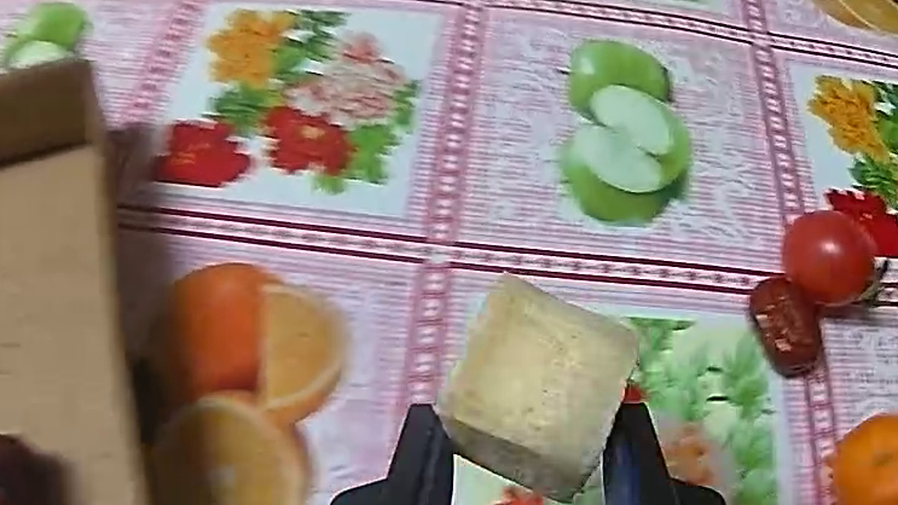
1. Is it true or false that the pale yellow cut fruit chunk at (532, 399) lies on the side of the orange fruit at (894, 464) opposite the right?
True.
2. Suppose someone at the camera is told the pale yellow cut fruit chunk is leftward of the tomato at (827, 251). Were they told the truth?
Yes.
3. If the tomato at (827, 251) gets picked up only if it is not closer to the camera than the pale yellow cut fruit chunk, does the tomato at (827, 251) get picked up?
Yes.
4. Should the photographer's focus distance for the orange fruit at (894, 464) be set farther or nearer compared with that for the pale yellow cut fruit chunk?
Farther.
